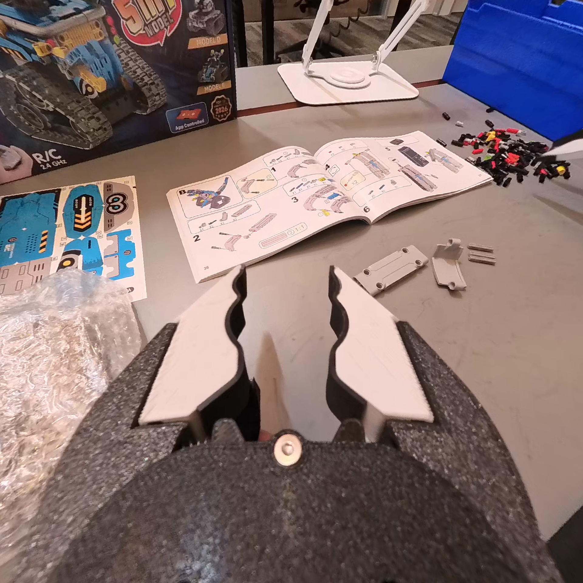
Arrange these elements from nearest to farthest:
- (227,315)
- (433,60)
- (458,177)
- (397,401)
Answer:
(397,401) < (227,315) < (458,177) < (433,60)

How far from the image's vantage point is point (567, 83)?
1.079ft

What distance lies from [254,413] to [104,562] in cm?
12.4

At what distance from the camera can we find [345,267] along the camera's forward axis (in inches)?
8.77

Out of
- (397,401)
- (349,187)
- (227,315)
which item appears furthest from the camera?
(349,187)

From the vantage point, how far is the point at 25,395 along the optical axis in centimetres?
11.3

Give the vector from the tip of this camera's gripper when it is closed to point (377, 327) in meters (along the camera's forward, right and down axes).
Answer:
(-0.063, 0.032, 0.028)

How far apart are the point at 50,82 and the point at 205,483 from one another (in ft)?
1.149

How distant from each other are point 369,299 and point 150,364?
0.084 m

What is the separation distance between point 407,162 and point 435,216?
88 mm

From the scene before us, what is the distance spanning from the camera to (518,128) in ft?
1.258

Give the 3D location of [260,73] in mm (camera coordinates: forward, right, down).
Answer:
(444, -57, -397)

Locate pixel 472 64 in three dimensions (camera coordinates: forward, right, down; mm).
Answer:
(417, 309, -386)

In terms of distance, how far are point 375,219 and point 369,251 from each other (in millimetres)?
41

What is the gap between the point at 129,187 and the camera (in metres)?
0.264

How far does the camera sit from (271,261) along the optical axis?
223mm

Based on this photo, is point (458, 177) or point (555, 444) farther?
point (458, 177)

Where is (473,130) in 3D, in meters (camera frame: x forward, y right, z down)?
(0.374, 0.279, -0.247)

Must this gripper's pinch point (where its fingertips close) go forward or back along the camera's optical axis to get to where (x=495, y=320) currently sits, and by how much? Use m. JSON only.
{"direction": "forward", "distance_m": 0.048}

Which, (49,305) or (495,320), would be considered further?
(495,320)

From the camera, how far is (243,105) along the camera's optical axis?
377 millimetres

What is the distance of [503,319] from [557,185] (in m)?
0.246

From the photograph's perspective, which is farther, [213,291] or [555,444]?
[555,444]

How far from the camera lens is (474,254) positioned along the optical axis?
23.6cm

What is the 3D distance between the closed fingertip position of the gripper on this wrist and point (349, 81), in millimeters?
452

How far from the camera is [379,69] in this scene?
475 mm

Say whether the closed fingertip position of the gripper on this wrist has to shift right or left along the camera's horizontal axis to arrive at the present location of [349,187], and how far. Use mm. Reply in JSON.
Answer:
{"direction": "right", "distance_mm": 64}
